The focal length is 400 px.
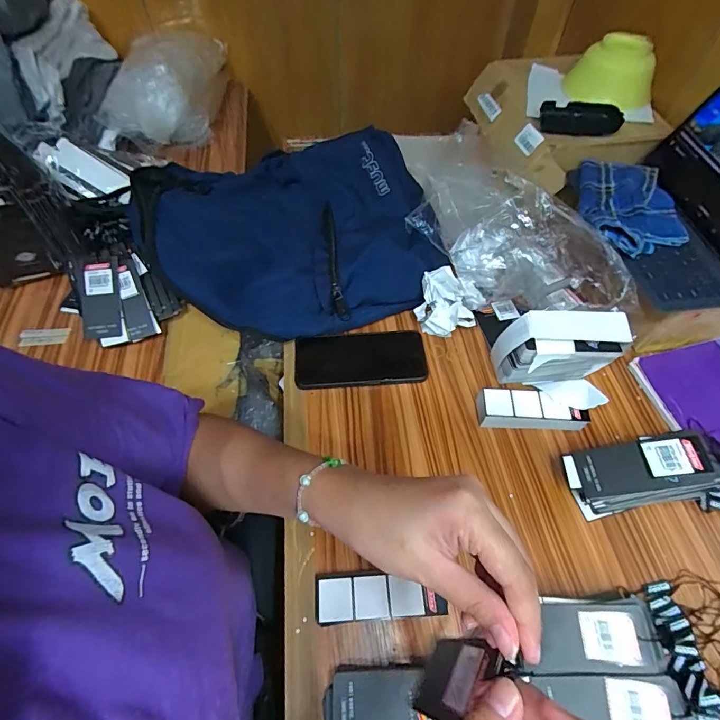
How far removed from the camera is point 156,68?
736 millimetres

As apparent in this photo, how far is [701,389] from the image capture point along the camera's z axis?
1.674 feet

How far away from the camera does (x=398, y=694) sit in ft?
1.07

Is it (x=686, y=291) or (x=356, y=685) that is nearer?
(x=356, y=685)

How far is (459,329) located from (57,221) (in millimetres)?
594

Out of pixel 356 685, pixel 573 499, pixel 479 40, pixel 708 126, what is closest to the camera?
pixel 356 685

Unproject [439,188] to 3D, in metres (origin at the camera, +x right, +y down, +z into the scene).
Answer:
(0.108, -0.234, 0.549)

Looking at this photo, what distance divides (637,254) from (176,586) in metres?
0.58

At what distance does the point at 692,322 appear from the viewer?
0.50 meters

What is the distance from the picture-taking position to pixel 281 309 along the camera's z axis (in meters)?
0.54

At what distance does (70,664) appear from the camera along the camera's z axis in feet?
0.59

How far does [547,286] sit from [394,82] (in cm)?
81.9

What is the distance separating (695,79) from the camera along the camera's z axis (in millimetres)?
583

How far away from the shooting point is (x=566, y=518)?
17.33 inches

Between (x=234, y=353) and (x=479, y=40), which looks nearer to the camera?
(x=234, y=353)

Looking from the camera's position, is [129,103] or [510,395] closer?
[510,395]

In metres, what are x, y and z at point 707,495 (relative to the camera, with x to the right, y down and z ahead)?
(0.377, 0.147, 0.436)

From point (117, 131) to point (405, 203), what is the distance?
0.58 m

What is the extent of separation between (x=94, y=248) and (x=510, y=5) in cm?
110.0

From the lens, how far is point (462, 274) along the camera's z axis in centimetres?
59.5

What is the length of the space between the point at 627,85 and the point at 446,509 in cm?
74.4

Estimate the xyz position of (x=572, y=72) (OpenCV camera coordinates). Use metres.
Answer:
(0.348, -0.470, 0.655)

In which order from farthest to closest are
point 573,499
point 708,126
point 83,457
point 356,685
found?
point 708,126 → point 573,499 → point 356,685 → point 83,457
